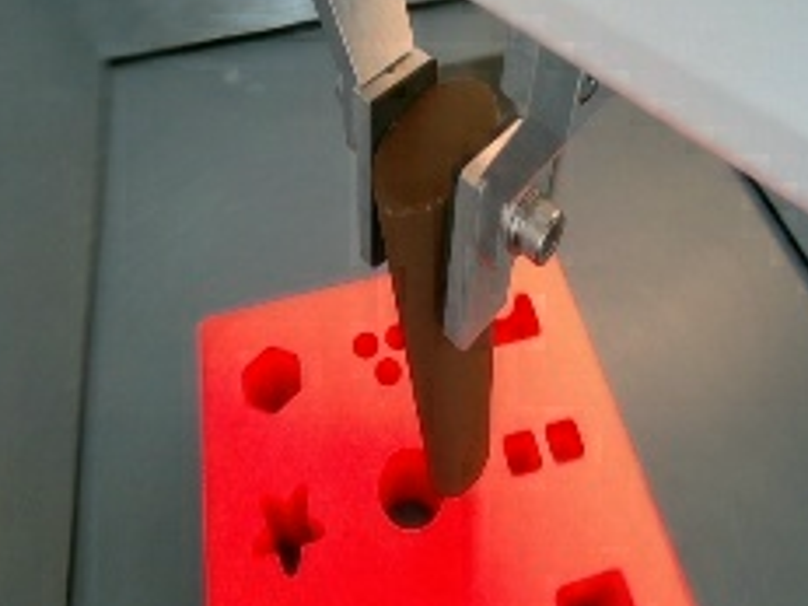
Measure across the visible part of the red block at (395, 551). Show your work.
Actual span ≈ 23.1 cm
Opposite edges: (206, 566), (663, 532)
Span in pixels = √((663 - 206)² + (566 - 532)²) = 458 px
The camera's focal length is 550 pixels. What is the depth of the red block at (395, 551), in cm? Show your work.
Distance = focal length × actual span / span in pixels = 550 × 23.1 / 458 = 27.7 cm
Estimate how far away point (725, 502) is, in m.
0.337
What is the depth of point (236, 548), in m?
0.276
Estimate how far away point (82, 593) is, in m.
0.316
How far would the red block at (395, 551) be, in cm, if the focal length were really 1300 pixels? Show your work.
Distance = focal length × actual span / span in pixels = 1300 × 23.1 / 458 = 65.6 cm
